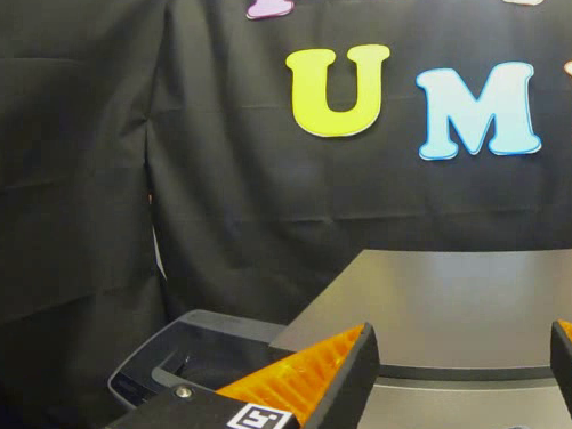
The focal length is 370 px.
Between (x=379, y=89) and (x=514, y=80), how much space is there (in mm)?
343

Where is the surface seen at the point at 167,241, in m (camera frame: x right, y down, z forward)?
(-0.354, 0.092, 1.044)

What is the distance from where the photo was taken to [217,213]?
3.320 feet

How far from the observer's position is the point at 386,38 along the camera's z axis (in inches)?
33.02

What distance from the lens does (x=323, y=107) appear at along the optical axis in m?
0.915

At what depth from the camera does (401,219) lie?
88.4cm

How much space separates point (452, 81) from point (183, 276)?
94.7 cm

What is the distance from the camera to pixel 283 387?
11.6 cm

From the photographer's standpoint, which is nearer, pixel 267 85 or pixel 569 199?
pixel 569 199

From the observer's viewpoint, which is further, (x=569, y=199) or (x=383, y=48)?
(x=383, y=48)

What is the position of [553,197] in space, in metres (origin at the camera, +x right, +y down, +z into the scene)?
(0.635, -0.036, 0.732)

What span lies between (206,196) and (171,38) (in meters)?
0.538

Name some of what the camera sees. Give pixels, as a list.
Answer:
- grey washing machine (484, 318)

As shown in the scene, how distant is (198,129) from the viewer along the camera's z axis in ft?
3.270

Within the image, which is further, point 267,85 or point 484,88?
point 267,85

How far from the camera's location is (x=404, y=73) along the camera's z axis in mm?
833

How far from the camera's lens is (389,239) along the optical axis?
89.9cm

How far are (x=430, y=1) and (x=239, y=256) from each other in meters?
0.919
